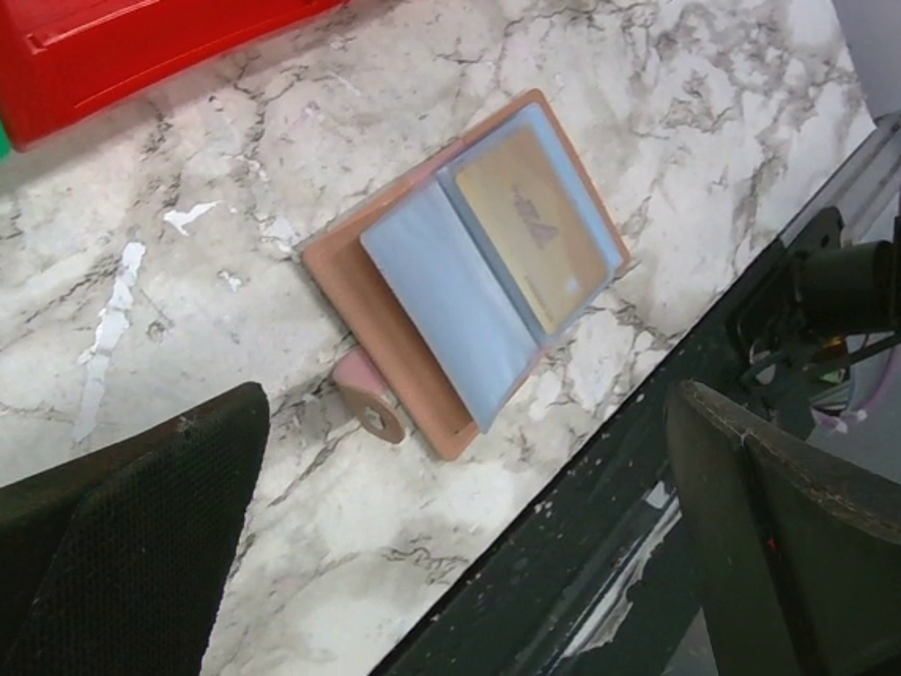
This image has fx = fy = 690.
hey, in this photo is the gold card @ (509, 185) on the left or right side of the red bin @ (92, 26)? right
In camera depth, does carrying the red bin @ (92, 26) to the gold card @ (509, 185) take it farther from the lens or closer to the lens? farther
